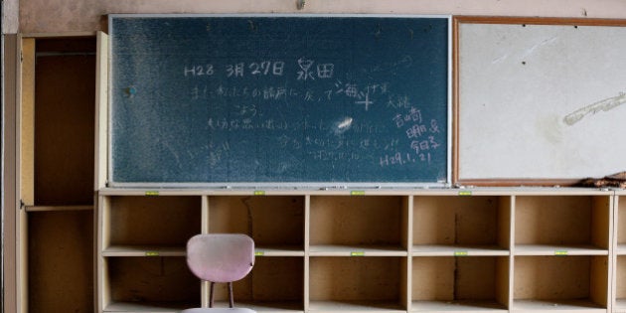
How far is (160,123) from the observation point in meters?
3.71

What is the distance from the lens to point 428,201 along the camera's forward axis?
3.84m

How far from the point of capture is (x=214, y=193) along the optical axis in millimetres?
3494

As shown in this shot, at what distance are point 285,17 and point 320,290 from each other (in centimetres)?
195

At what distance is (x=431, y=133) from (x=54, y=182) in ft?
8.82

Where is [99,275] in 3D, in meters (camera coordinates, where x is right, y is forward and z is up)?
(-1.39, 3.48, -0.78)

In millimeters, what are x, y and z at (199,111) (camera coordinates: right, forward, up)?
(-793, 3717, 312)

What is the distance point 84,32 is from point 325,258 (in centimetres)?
225

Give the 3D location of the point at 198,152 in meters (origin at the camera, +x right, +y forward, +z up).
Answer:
(-0.80, 3.72, 0.03)

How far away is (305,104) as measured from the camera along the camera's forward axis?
373 centimetres

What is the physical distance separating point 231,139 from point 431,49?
154 centimetres

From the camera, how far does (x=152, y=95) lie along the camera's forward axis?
3.71 m

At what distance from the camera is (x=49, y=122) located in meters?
3.76

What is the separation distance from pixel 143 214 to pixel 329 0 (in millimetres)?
2009

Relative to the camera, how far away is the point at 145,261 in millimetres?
3820

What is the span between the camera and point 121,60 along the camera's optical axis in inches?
146

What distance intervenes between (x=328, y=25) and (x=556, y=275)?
245 cm

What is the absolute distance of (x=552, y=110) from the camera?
3.78m
